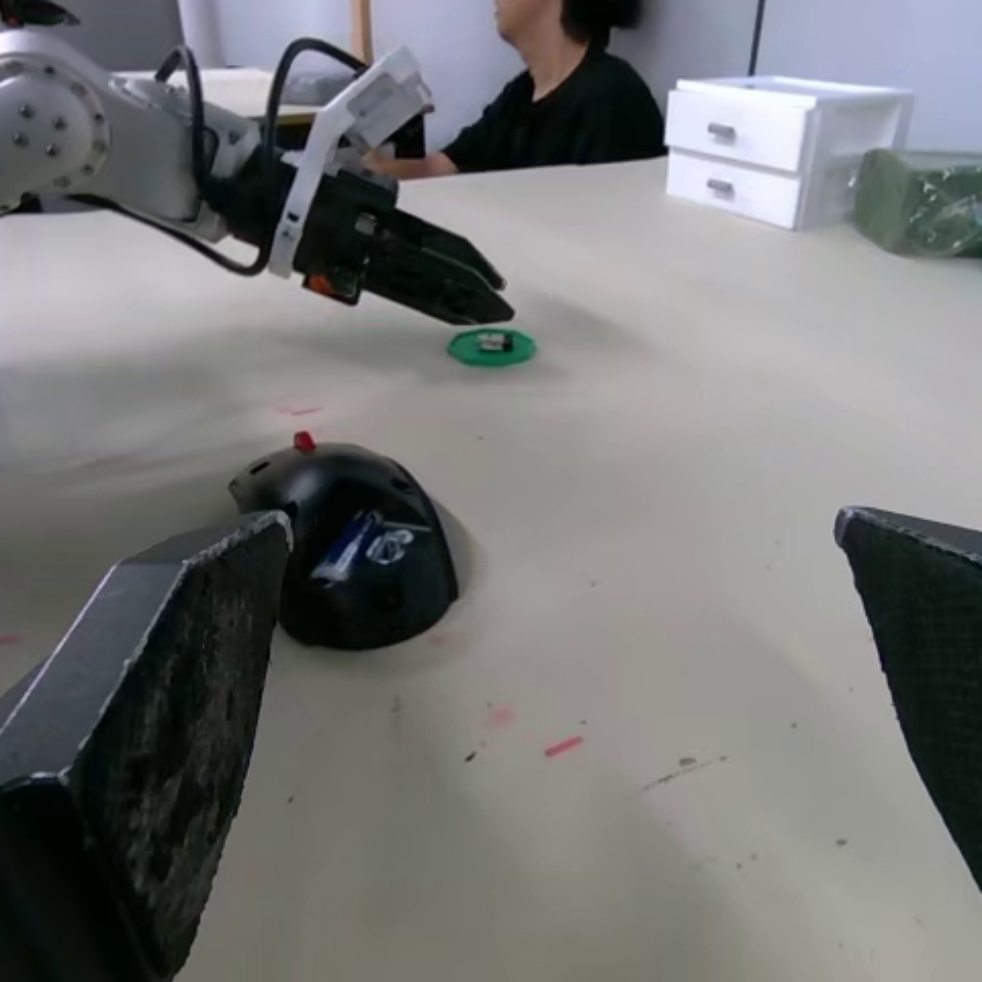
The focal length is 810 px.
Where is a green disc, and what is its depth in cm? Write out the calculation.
Pixel: (489, 346)
Opposite edges: (449, 347), (534, 347)
Span in the image = 534 - 449 = 85 px
Actual span ~ 4.6 cm
Depth = focal length * actual span / span in the image = 810 * 4.6 / 85 = 43.8 cm
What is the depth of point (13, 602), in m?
0.27
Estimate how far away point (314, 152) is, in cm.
36.5
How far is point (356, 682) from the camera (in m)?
0.23
